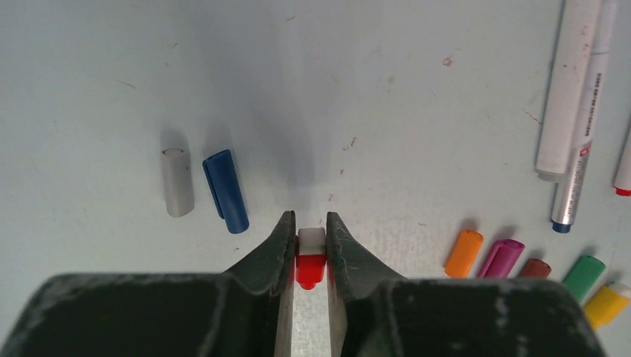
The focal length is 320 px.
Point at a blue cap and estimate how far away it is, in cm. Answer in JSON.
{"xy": [217, 165], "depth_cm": 14.3}
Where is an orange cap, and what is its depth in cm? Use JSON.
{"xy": [467, 245], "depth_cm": 18.3}
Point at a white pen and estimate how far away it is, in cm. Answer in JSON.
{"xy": [577, 31], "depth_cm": 14.1}
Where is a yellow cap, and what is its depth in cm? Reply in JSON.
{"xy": [610, 300], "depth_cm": 21.7}
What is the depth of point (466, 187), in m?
0.17
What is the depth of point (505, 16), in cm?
14.1
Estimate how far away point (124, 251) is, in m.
0.16
